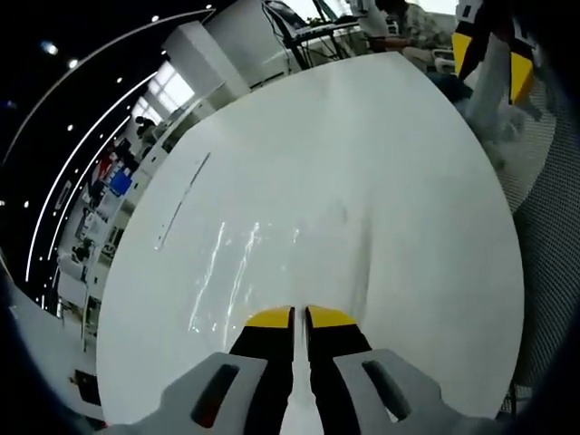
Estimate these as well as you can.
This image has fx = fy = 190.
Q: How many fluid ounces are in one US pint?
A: 16 fluid ounces
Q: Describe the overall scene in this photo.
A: A gripper with yellow-tipped fingers hovers over a large, mostly bare white table, seen through a wide-angle lens. Around it is a busy indoor workspace with cluttered work surfaces, and a dark ceiling with bright strip lights and spotlights. Part of another yellow and black gripper shows at the upper right.
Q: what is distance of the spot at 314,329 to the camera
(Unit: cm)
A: 7.9
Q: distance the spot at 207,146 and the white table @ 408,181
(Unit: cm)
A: 58.3
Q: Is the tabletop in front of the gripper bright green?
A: No, it's white.
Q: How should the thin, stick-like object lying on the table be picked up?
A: Grip it gently across its narrow width.
